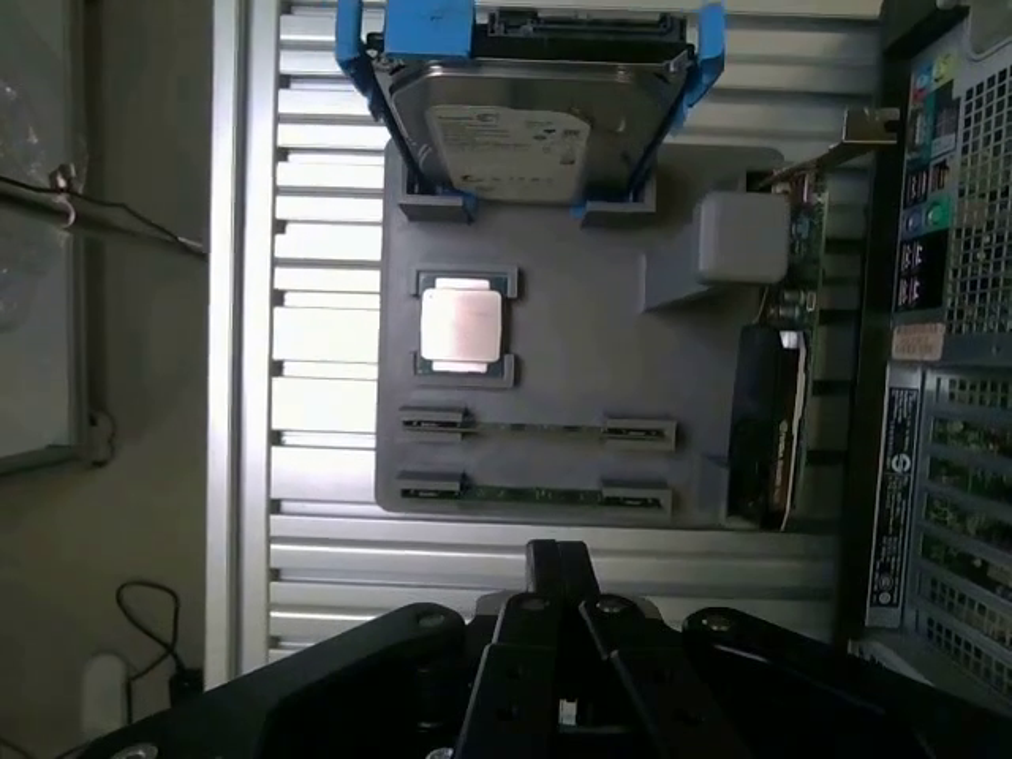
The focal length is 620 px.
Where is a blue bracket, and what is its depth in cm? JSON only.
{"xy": [429, 29], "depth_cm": 18.4}
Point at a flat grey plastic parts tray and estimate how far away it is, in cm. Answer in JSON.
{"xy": [554, 302], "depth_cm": 33.9}
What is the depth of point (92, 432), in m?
1.16
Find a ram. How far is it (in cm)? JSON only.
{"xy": [536, 495], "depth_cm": 34.4}
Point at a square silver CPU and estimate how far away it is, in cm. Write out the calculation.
Position in the image: (462, 324)
Endpoints: (459, 372), (463, 280)
Span in the image = sqrt((463 - 459)**2 + (372 - 280)**2) = 92 px
Real span ~ 4.8 cm
Depth = focal length * real span / span in the image = 620 * 4.8 / 92 = 32.3 cm
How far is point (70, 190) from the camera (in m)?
0.53
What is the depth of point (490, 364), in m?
0.33
